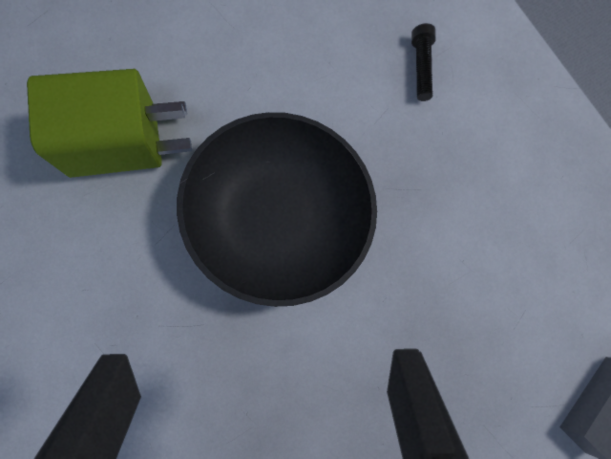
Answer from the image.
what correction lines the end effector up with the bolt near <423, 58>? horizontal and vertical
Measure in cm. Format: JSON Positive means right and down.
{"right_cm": 9.1, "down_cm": -5.4}
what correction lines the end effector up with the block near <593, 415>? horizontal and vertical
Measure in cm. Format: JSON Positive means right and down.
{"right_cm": 17.0, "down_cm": 11.1}
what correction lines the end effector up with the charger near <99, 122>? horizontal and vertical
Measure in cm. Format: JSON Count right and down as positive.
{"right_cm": -8.1, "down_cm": -3.7}
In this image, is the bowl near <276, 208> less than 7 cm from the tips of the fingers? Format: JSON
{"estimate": false}
